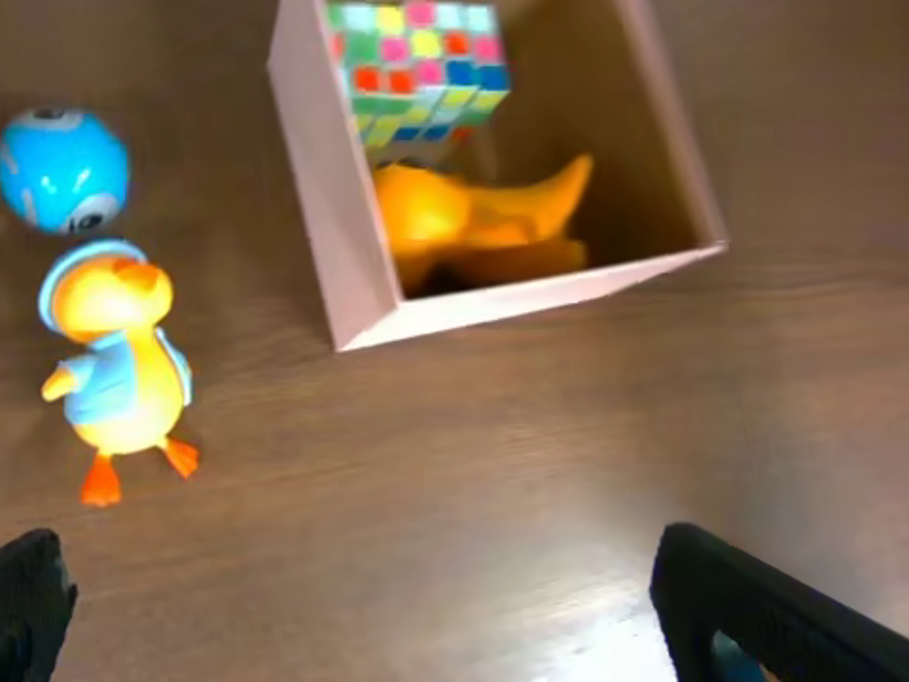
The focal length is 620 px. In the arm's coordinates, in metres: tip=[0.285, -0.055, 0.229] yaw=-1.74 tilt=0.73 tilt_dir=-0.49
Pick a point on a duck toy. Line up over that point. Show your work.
Duck toy: pixel (124, 385)
Spot straight below the gripper: (239, 507)
Error right in the image ≈ -0.057 m
Error up in the image ≈ 0.054 m
Image right, in the arm's axes = (cos(yaw), sin(yaw)) = (cos(-1.74), sin(-1.74)) = (-0.168, -0.986)
Image up, in the arm's axes = (-sin(yaw), cos(yaw)) = (0.986, -0.168)
Move = error right × image right + error up × image up = -0.057 × (-0.168, -0.986) + 0.054 × (0.986, -0.168) = (0.063, 0.047) m
Goal = tip + move = (0.285, -0.055) + (0.063, 0.047) = (0.348, -0.008) m
Length of the move = √(0.063² + 0.047²) = 0.079 m
Lined up before moving (within 0.02 m)? 0.079 ≥ 0.02, so no
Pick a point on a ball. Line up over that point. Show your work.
Ball: pixel (59, 154)
Spot straight below the gripper: (239, 507)
Error right in the image ≈ -0.094 m
Error up in the image ≈ 0.157 m
Image right, in the arm's axes = (cos(yaw), sin(yaw)) = (cos(-1.74), sin(-1.74)) = (-0.168, -0.986)
Image up, in the arm's axes = (-sin(yaw), cos(yaw)) = (0.986, -0.168)
Move = error right × image right + error up × image up = -0.094 × (-0.168, -0.986) + 0.157 × (0.986, -0.168) = (0.171, 0.066) m
Goal = tip + move = (0.285, -0.055) + (0.171, 0.066) = (0.456, 0.011) m
Length of the move = √(0.171² + 0.066²) = 0.183 m
Lined up before moving (within 0.02 m)? 0.183 ≥ 0.02, so no
